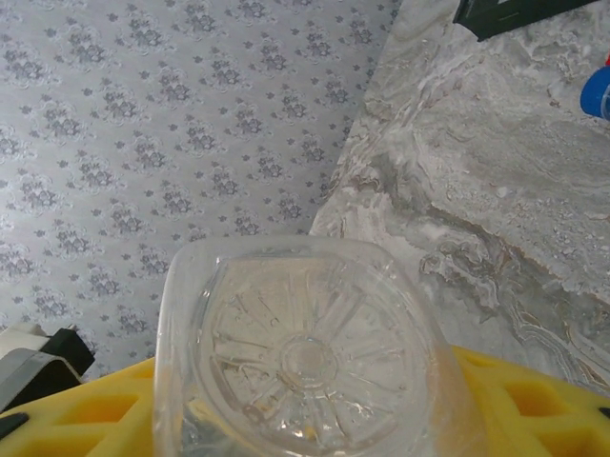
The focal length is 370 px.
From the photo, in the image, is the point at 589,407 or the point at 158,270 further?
the point at 158,270

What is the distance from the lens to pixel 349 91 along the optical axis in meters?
0.691

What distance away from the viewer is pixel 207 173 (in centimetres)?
63.8

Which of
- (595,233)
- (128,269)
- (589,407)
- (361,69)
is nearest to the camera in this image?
(589,407)

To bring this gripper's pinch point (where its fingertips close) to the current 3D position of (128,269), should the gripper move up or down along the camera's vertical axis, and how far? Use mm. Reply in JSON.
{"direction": "down", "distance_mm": 34}

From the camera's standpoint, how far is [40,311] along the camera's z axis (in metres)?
0.594

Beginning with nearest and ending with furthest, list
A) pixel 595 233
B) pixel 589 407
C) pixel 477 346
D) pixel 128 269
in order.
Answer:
pixel 589 407 → pixel 595 233 → pixel 477 346 → pixel 128 269

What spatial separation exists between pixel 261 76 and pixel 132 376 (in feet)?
2.061

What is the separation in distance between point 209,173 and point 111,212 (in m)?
0.169

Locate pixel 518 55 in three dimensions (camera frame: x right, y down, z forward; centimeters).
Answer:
(20.7, -17.0, 36.1)

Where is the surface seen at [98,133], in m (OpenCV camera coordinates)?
(-0.319, -0.147, 0.568)

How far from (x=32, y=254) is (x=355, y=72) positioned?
62.2 centimetres

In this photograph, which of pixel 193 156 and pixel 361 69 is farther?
pixel 361 69

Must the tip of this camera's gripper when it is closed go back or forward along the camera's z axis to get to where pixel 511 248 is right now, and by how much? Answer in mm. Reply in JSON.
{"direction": "forward", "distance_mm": 210}

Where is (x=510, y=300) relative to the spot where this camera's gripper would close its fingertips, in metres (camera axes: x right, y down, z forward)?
(0.159, 0.021, 0.196)

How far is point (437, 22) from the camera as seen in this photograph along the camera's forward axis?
50.9 cm

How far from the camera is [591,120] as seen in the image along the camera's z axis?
0.277 meters

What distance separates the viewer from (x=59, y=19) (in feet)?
1.707

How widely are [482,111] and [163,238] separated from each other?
51.6 cm

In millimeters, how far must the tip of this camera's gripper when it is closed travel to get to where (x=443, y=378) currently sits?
33

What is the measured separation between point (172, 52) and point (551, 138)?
1.756 feet

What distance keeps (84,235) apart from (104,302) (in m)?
0.119

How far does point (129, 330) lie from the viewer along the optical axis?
0.652 m

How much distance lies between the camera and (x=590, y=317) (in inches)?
9.34

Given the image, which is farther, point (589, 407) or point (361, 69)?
point (361, 69)

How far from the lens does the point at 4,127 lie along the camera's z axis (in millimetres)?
524

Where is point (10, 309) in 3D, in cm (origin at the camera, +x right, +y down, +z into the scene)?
(-46.5, 12.7, 57.8)
